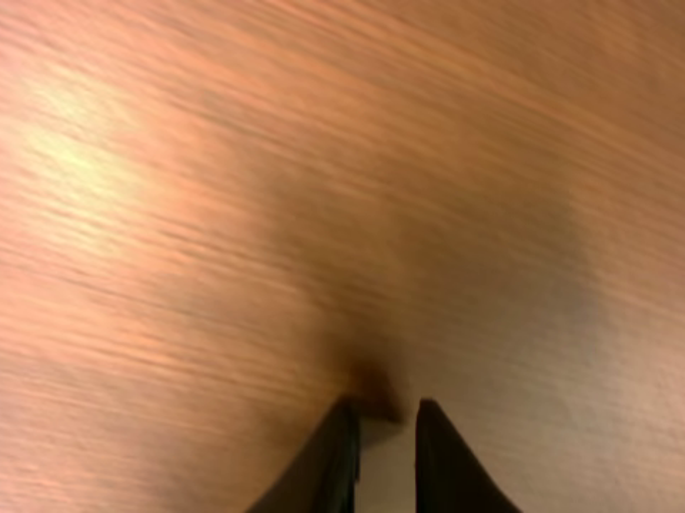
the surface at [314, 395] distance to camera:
0.097 meters
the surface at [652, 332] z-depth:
0.109 meters
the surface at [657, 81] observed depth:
0.104 meters
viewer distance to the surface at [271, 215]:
0.093 meters
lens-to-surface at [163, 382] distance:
0.092 meters
